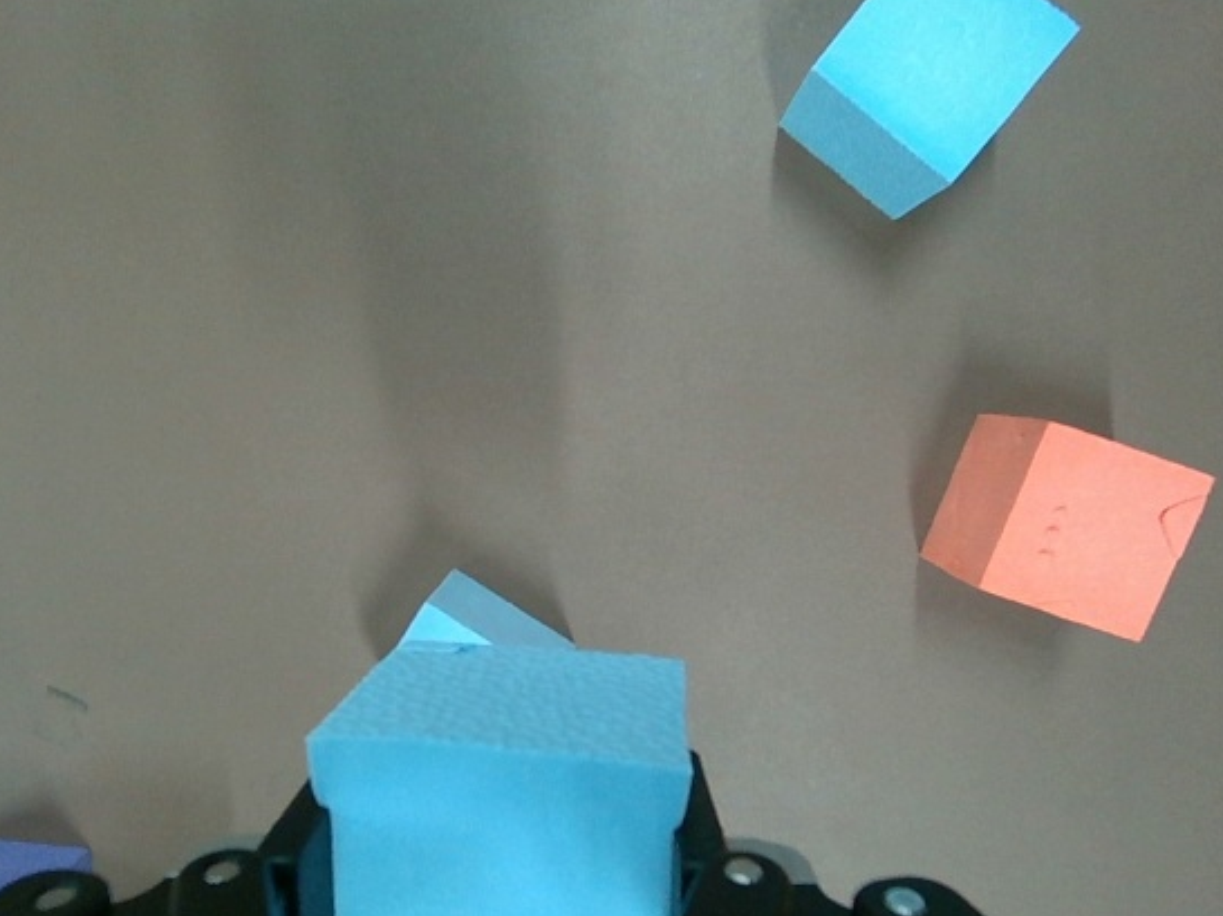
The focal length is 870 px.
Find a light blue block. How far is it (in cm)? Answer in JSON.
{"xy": [953, 36], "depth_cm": 27.6}
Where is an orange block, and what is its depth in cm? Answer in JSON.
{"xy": [1067, 522], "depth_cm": 29.4}
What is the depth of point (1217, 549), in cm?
35.0
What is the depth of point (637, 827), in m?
0.127
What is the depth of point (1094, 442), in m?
0.290
